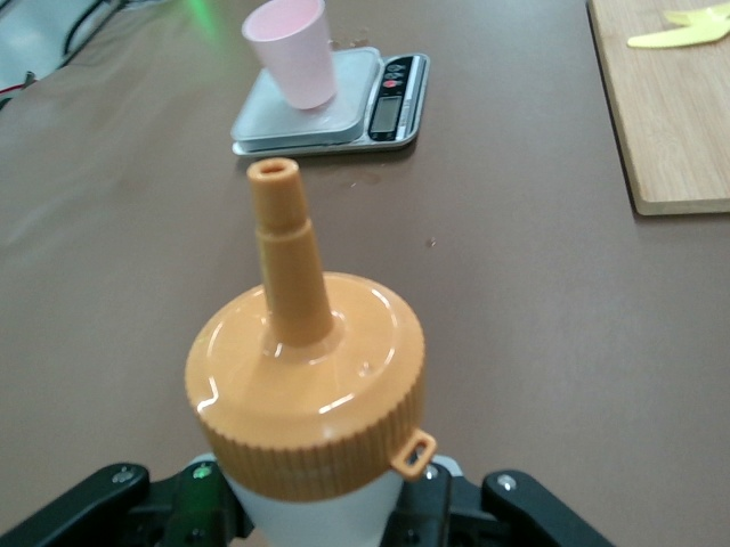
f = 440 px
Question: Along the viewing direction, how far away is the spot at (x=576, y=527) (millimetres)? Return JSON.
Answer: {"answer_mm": 94}

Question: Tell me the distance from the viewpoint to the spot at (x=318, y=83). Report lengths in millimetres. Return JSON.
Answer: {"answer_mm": 431}

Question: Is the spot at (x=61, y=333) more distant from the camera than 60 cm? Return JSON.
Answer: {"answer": false}

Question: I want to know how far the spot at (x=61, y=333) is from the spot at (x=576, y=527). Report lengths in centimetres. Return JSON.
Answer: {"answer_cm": 47.0}

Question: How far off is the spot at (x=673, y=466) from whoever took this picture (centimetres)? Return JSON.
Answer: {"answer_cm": 24.4}

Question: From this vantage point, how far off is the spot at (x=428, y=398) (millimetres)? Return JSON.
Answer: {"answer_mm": 299}

